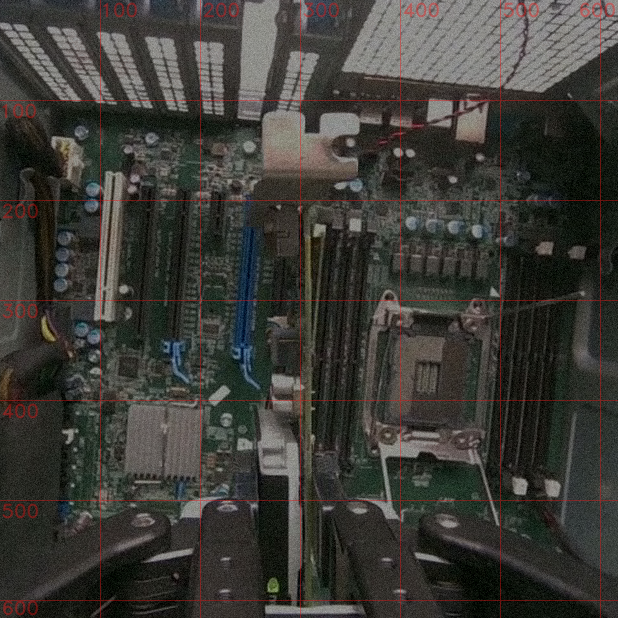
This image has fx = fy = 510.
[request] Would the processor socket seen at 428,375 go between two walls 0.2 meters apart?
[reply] Yes
